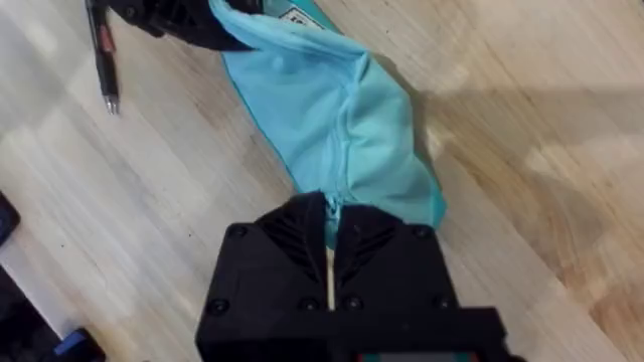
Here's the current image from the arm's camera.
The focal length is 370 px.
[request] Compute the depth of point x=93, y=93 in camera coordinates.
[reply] 0.342 metres
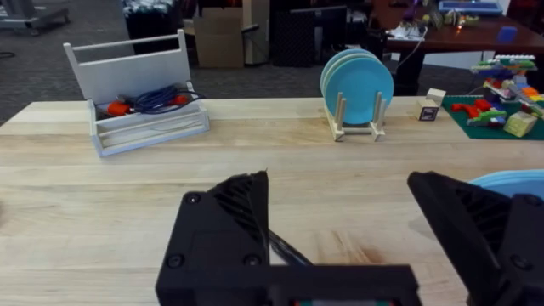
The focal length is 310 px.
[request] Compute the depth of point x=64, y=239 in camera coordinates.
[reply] 0.365 metres
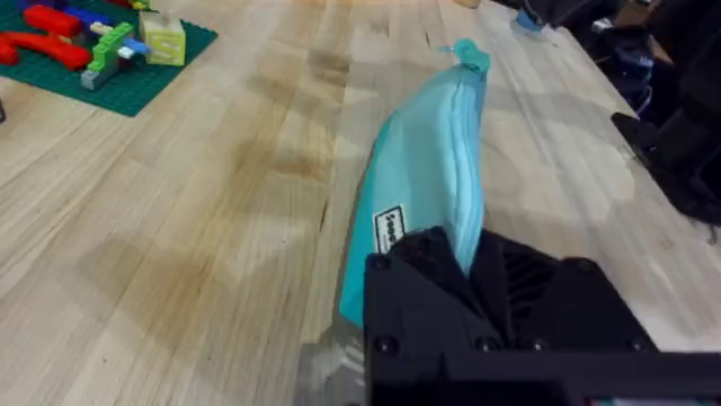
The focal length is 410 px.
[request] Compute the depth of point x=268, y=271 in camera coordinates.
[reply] 0.238 metres
